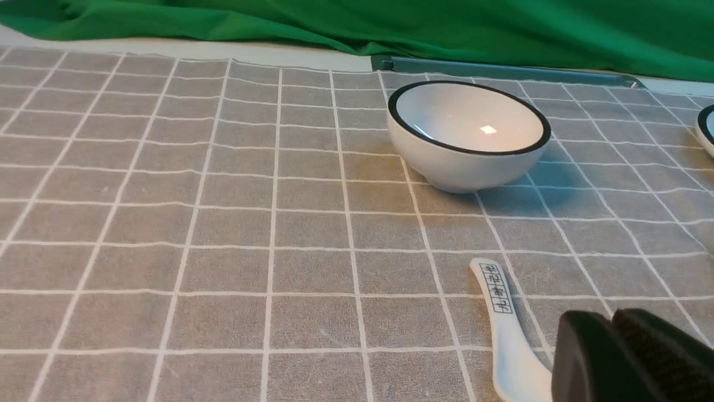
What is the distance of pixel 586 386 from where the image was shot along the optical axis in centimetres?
9.2

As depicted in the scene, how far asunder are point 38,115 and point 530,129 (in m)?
0.359

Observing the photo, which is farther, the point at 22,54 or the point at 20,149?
the point at 22,54

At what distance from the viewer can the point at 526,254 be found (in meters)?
0.366

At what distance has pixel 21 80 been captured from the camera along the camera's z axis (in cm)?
48.6

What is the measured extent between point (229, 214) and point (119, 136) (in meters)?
0.123

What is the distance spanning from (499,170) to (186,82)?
0.953 ft

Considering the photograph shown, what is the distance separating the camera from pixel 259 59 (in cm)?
57.5

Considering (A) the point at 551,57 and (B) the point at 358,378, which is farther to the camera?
(A) the point at 551,57

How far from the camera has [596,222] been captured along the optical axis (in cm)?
40.3

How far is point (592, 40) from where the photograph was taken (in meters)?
0.631

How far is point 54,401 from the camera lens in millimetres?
250

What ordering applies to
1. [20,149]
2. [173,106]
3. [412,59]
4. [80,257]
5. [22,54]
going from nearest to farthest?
[80,257] < [20,149] < [173,106] < [22,54] < [412,59]

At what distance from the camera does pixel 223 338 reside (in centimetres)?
28.6

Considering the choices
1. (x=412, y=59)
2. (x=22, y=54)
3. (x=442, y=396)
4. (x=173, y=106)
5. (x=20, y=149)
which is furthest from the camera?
(x=412, y=59)

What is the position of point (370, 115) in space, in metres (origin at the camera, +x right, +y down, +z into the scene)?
(0.012, -0.074, 0.504)

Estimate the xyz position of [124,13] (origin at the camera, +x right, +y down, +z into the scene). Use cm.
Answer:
(-21.8, -17.6, 56.1)

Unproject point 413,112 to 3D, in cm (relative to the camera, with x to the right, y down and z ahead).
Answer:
(4.1, -6.5, 42.5)

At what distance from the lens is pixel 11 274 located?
307 mm

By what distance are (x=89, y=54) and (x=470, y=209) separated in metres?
0.371

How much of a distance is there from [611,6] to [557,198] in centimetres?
30.9

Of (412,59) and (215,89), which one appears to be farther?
(412,59)

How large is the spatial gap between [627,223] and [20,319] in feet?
1.222
